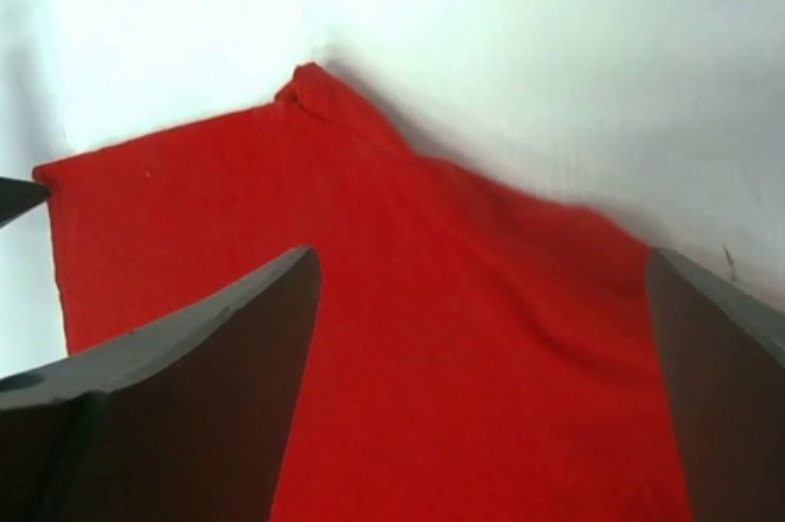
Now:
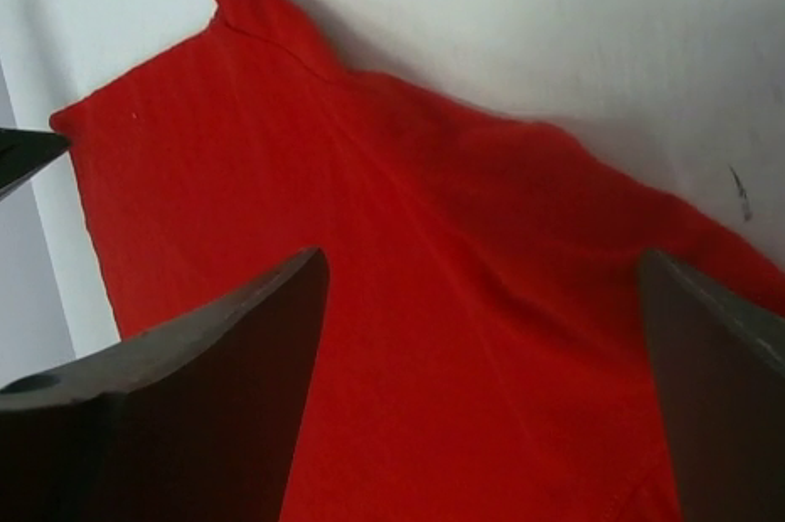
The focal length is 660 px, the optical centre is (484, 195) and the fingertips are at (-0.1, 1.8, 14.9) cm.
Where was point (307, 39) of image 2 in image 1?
[379, 127]
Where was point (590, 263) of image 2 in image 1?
[619, 308]
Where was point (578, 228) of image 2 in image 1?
[611, 283]
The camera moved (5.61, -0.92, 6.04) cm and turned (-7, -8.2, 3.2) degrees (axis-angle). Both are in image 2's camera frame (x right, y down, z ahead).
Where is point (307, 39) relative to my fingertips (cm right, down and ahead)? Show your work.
Match in image 1: (379, 127)
Lens distortion: small
Corrected for the turn = (379, 127) rotated by (7, 8.2, -3.2) degrees = (467, 49)
Parallax in x = 467 − 307 = 160 px
Pixels from centre = 467 − 484 = -17 px
Depth = (focal length × move right − pixels from centre × move ahead) / parallax = (660 × 5.61 − (-17) × 6.04) / 160 = (3702.6 − (-102.68)) / 160 = 3805.28 / 160 = 23.8 cm
Right of the camera = (x − centre x) × depth / focal length = (307 − 484) × 23.8 / 660 = -6.4 cm
Down from the camera = (y − centre y) × depth / focal length = (39 − 195) × 23.8 / 660 = -5.6 cm
From the fingertips = (right, down, depth) − fingertips = (-6.4, -5.6, 23.8) − (-0.1, 1.8, 14.9) = (-6.3, -7.4, 8.9) cm
If I closed now, would that point be between the fingertips? no
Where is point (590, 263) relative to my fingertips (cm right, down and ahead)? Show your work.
Match in image 1: (619, 308)
Lens distortion: small
Corrected for the turn = (619, 308) rotated by (7, 8.2, -3.2) degrees = (723, 219)
Parallax in x = 723 − 590 = 133 px
Pixels from centre = 723 − 484 = 239 px
Depth = (focal length × move right − pixels from centre × move ahead) / parallax = (660 × 5.61 − 239 × 6.04) / 133 = (3702.6 − 1443.56) / 133 = 2259.04 / 133 = 17.0 cm
Right of the camera = (x − centre x) × depth / focal length = (590 − 484) × 17.0 / 660 = 2.7 cm
Down from the camera = (y − centre y) × depth / focal length = (263 − 195) × 17.0 / 660 = 1.8 cm
From the fingertips = (right, down, depth) − fingertips = (2.7, 1.8, 17.0) − (-0.1, 1.8, 14.9) = (2.8, 0.0, 2.1) cm
If I closed now, would that point be between the fingertips? maybe
